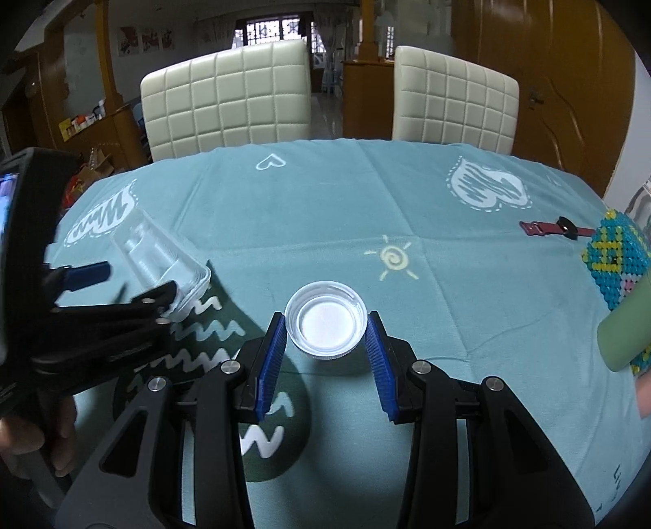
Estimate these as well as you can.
Q1. Can you tell how far pixel (339, 53) is from the camera in cm? Number only.
A1. 372.1

Q2. Can you tell how far pixel (488, 221) is from the camera in cm? Number only.
A2. 24.5

Q3. Can you tell how far pixel (410, 281) is from the camera in cm? Number only.
A3. 19.0

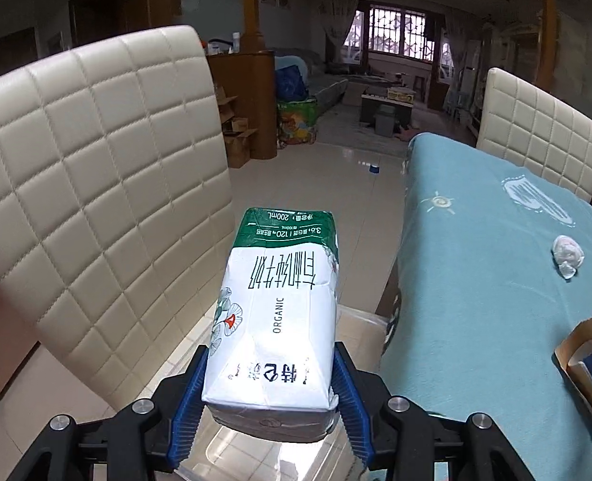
Q4. Can you tell how far pixel (157, 291) is from the camera in cm? Number only.
A4. 40.0

Q5. Can you tell how far pixel (287, 387) is from the camera in cm? Number only.
A5. 8.3

Q6. Can you tell how far pixel (428, 62) is from the camera in cm? Number only.
A6. 443.7

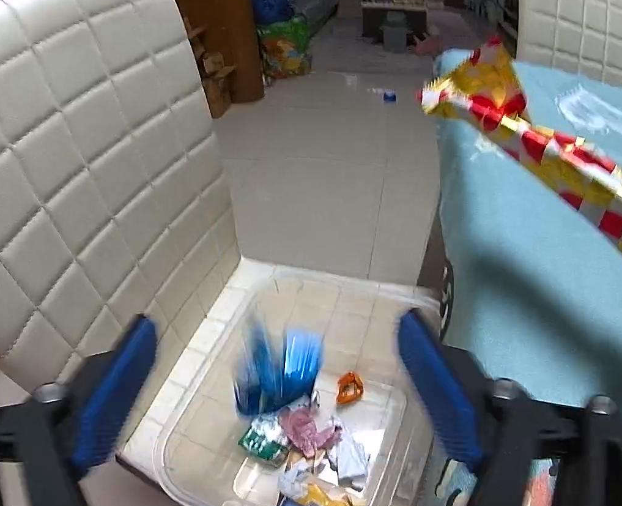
Q7. Can you tell how far pixel (325, 111) is from the camera in cm? Number only.
A7. 200.7

Q8. Can you tell how far pixel (25, 236) is from the camera in cm? Number only.
A8. 24.6

Q9. Can you tell how far pixel (544, 90) is from the camera in cm? Number only.
A9. 40.6

